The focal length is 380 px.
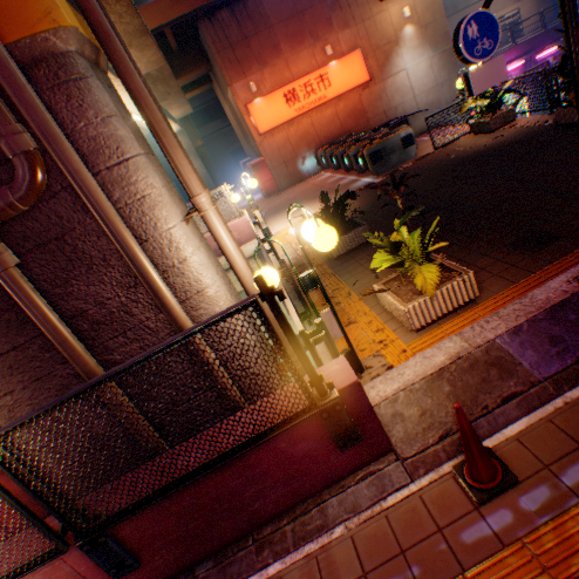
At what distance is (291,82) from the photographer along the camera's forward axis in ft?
63.0

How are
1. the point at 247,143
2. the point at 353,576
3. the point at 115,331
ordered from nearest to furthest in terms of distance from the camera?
the point at 353,576 < the point at 115,331 < the point at 247,143

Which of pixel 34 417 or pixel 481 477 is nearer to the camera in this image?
pixel 34 417

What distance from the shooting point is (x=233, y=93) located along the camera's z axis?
19116 millimetres

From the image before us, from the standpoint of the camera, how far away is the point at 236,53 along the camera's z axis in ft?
60.9

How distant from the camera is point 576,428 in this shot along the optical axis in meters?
3.11

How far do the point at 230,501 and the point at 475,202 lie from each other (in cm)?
721

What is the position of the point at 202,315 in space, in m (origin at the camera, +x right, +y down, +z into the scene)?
(-1.02, 0.31, 4.55)

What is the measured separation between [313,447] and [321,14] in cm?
2154

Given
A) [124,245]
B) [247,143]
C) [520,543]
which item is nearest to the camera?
[520,543]

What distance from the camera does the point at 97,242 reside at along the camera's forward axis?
4.08m

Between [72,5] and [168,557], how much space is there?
5550 millimetres

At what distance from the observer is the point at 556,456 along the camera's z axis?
118 inches

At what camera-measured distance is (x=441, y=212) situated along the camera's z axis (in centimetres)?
805

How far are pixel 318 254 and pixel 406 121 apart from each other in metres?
11.0

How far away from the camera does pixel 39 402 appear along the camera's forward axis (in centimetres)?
455

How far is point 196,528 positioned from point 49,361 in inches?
95.9

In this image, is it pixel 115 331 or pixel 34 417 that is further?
pixel 115 331

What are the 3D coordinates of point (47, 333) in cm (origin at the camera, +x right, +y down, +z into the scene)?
(-244, 44, 398)

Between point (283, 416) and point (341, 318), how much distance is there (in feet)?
9.62

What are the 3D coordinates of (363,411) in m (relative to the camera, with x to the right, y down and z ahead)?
(0.71, 1.15, 3.53)

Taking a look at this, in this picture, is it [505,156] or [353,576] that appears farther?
[505,156]

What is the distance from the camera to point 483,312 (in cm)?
462
